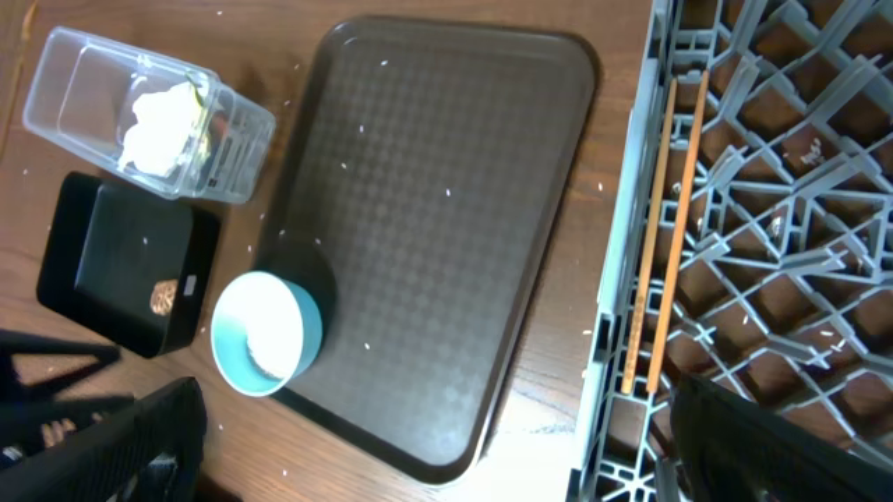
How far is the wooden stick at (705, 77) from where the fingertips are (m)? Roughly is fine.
0.35 m
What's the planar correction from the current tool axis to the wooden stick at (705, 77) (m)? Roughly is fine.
right 0.19 m / up 0.05 m
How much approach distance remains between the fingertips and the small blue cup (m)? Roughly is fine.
0.33 m
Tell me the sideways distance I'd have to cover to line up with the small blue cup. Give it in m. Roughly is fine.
left 0.19 m
